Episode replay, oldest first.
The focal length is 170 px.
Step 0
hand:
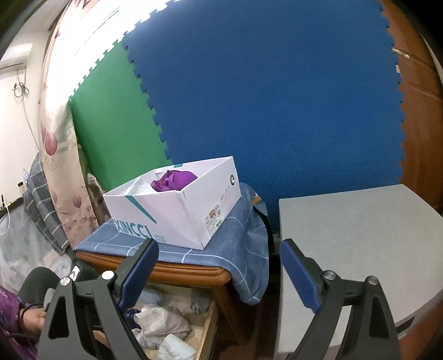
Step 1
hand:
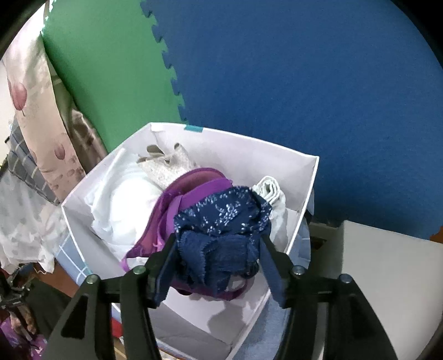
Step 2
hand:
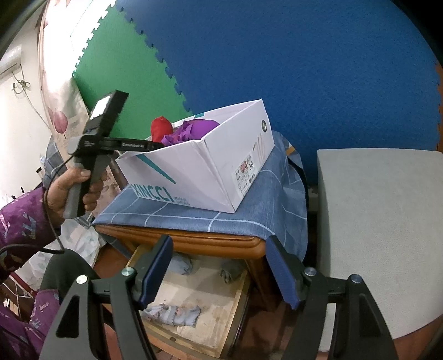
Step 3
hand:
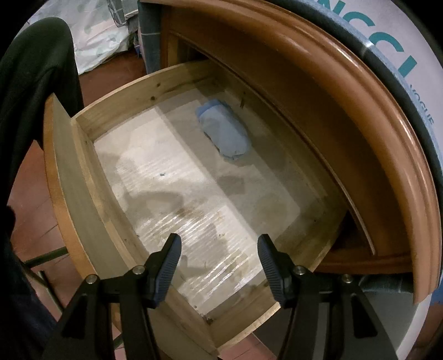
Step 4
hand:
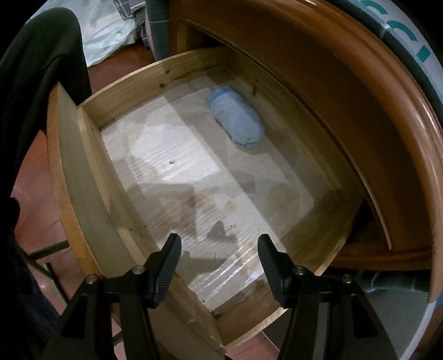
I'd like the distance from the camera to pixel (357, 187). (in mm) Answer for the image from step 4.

238 mm

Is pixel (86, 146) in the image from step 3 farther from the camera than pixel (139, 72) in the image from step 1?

No

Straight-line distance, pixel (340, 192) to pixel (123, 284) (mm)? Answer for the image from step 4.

367 mm

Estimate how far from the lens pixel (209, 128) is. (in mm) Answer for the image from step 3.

306 mm

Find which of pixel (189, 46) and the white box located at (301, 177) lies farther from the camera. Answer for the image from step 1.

Pixel (189, 46)

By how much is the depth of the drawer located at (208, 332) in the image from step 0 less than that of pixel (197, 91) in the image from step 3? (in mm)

97 mm

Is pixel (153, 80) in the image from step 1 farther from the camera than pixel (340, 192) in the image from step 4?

Yes

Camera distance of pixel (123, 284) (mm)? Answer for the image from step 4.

64 mm

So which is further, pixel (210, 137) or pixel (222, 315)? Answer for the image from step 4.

Pixel (210, 137)

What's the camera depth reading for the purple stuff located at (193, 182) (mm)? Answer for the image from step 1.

180 mm

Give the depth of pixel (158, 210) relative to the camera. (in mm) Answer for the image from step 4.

265 mm

